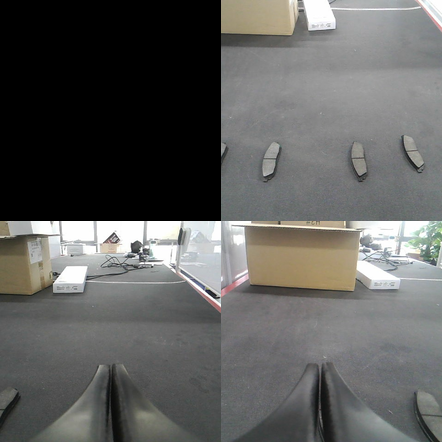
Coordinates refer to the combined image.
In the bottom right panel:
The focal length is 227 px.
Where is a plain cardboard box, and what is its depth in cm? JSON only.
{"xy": [301, 258], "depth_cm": 93.0}
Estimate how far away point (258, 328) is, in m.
0.59
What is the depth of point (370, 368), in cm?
44.0
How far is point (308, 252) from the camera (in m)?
0.92
